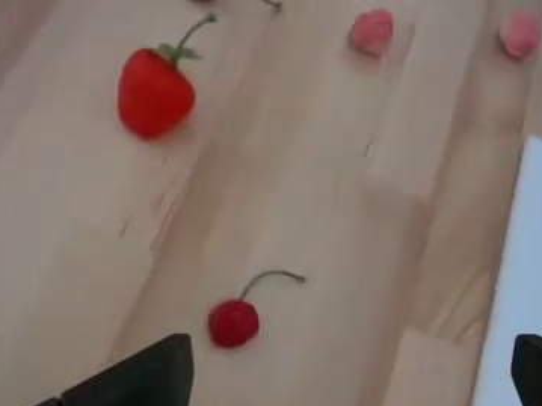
To line the gripper up with the small red cherry seen at 231,322, it needs to move 0.049m to the left.
Only counting the approach direction, the small red cherry seen at 231,322 is forward of the fingertip plane by 0.122m.
